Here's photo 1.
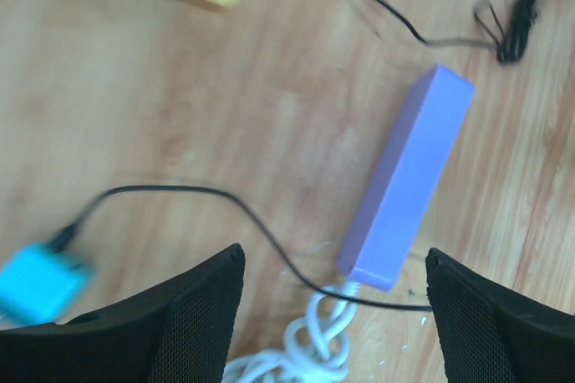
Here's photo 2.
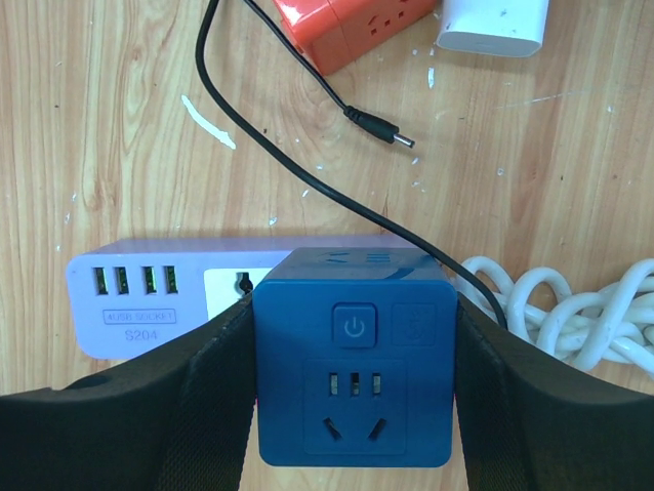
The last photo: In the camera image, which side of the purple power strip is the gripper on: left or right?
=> Right
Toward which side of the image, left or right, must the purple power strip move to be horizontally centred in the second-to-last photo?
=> Left
